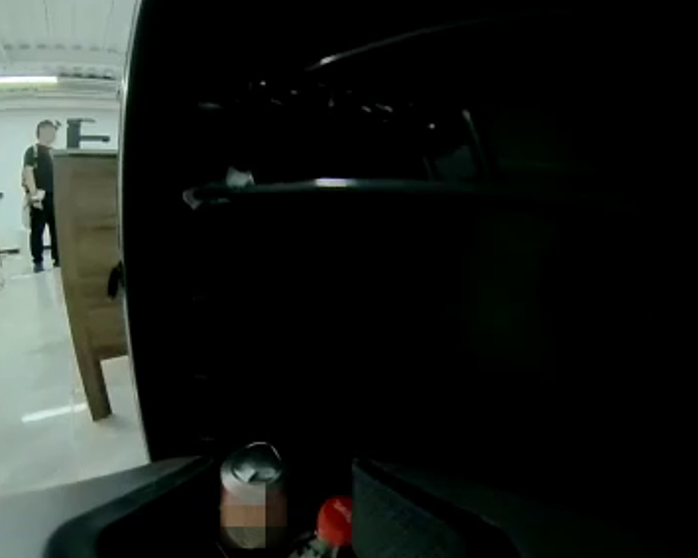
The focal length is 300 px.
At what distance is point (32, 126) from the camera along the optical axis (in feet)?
9.445

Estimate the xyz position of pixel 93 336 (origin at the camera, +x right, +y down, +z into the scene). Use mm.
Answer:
(-687, 146, 604)

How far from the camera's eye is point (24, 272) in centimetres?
212.3

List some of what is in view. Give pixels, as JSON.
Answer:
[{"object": "can", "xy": [252, 500]}, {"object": "black fridge", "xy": [504, 207]}]

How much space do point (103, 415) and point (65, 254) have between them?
0.510 metres

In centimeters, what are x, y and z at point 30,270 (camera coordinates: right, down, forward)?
(-367.6, -22.4, 225.1)

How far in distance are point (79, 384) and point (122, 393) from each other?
0.685 feet

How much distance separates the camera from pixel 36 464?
0.393 metres

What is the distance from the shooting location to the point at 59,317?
4.105ft

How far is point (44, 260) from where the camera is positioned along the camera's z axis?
7.957ft

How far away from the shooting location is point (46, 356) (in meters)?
0.845

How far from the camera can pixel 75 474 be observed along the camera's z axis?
0.427 m

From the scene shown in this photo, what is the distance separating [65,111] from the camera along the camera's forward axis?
126.22 inches

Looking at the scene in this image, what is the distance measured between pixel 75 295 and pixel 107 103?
18.237ft

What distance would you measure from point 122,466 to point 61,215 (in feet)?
2.155
